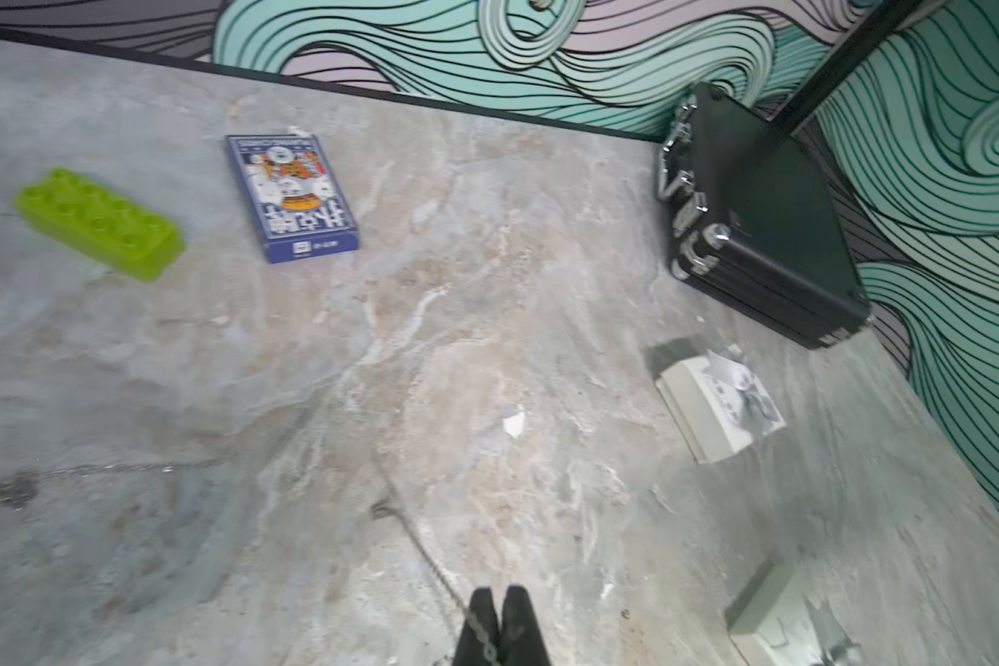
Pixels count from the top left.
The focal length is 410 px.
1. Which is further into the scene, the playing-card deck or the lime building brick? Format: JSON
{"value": "playing-card deck"}
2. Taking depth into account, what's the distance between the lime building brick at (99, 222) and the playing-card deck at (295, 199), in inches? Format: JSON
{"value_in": 4.0}
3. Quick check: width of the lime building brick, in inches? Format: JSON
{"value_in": 1.4}
